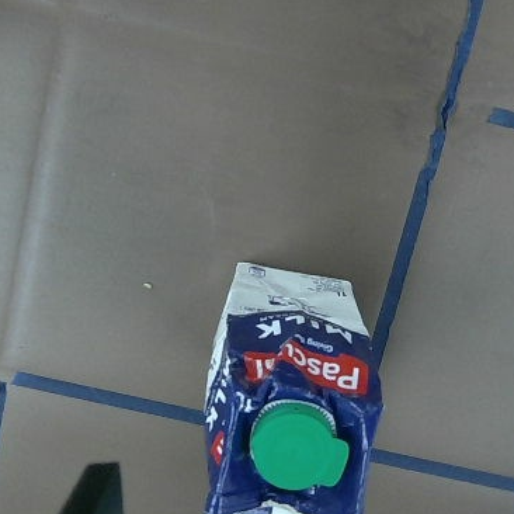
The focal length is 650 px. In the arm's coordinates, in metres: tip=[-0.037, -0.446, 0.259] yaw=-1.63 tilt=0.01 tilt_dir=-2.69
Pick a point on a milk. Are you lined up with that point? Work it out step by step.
Milk: at (287, 451)
Where the gripper would land: (297, 353)
Offset right in the picture ≈ -0.005 m
Offset up in the picture ≈ -0.028 m
Picture right, in the arm's axes = (cos(yaw), sin(yaw)) = (cos(-1.63), sin(-1.63)) = (-0.059, -0.998)
Picture up, in the arm's axes = (-sin(yaw), cos(yaw)) = (0.998, -0.059)
Move = offset right × picture right + offset up × picture up = -0.005 × (-0.059, -0.998) + (-0.028) × (0.998, -0.059) = (-0.028, 0.007) m
Goal = tip + move = (-0.037, -0.446) + (-0.028, 0.007) = (-0.065, -0.439) m
Length of the move = √((-0.028)² + 0.007²) = 0.029 m
Lined up (within 0.02 m)? 0.029 ≥ 0.02, so no
